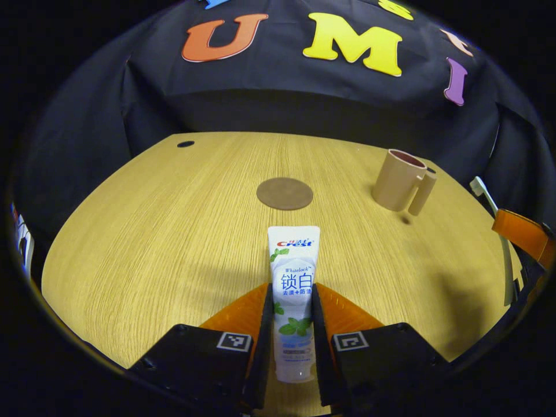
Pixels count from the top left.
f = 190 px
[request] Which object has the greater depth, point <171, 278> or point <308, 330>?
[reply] point <171, 278>
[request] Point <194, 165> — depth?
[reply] 0.402 metres
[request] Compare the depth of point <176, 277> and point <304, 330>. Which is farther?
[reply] point <176, 277>
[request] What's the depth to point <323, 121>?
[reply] 0.547 metres
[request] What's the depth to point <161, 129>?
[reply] 0.535 metres
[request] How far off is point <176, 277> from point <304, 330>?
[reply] 0.158 metres
